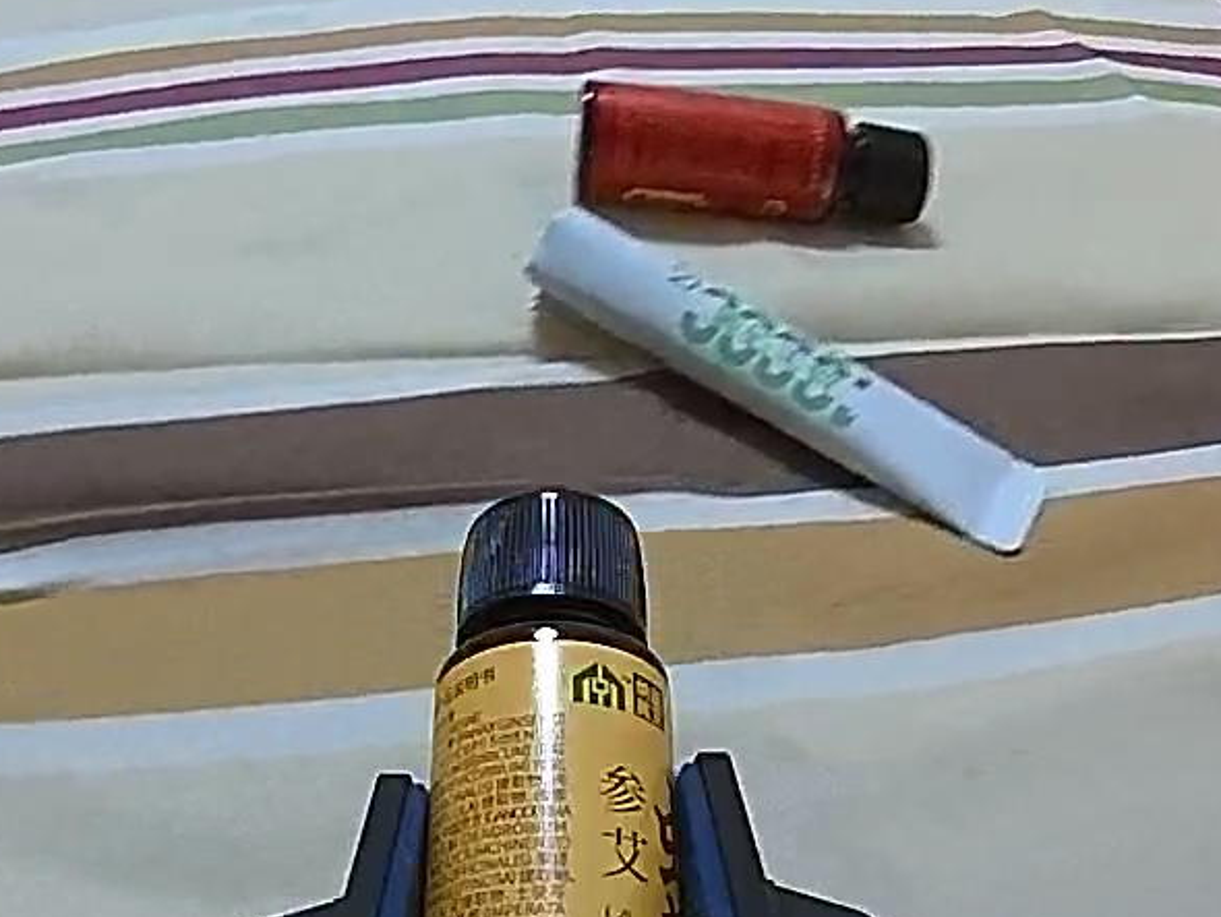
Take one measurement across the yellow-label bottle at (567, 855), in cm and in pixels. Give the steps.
True span: about 2.2 cm
Edges: (425, 855), (673, 855)
Span in pixels = 673 - 425 = 248 px
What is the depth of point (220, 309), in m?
0.224
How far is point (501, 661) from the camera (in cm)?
11.8
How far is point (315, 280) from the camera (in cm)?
23.2
